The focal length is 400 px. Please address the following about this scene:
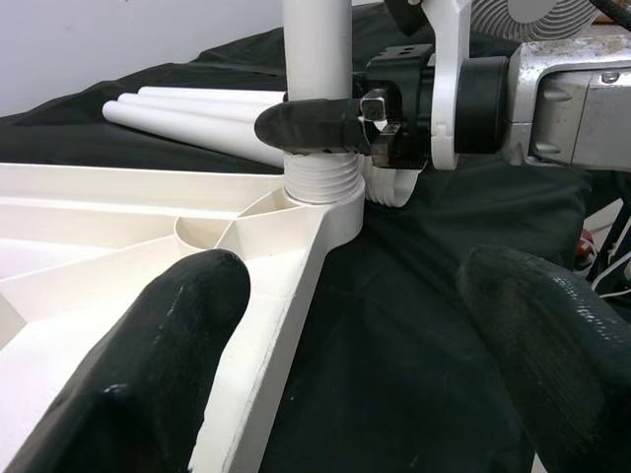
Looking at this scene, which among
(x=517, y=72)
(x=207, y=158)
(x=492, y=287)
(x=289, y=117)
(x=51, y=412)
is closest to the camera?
(x=51, y=412)

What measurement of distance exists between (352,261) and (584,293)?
0.176 metres

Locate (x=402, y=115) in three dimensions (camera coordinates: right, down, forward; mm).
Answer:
(42, -59, 201)

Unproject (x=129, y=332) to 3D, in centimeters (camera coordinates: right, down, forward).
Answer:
(-2.9, 1.5, 6.1)

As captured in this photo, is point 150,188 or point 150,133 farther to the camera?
point 150,133

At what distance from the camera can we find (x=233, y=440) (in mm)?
126

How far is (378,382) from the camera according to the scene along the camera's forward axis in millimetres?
182

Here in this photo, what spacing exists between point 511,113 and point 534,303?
5.34 inches

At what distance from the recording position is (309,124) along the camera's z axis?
0.717ft

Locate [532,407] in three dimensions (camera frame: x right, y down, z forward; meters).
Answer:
(0.038, 0.031, 0.072)

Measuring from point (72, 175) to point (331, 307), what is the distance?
0.752 feet

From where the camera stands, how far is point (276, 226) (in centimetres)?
25.2

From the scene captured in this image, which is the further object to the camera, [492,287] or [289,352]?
[289,352]

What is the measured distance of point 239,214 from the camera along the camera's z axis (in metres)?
0.262

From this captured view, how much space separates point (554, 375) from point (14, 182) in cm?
38.1

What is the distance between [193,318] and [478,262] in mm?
64

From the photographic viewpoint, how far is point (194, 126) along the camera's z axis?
0.400 metres

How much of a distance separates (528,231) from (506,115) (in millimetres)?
102

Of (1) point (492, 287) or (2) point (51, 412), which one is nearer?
(2) point (51, 412)

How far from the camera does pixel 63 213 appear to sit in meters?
0.286

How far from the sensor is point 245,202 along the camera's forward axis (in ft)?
0.926

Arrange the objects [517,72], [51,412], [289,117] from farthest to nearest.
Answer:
[289,117], [517,72], [51,412]

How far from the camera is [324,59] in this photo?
0.214 meters
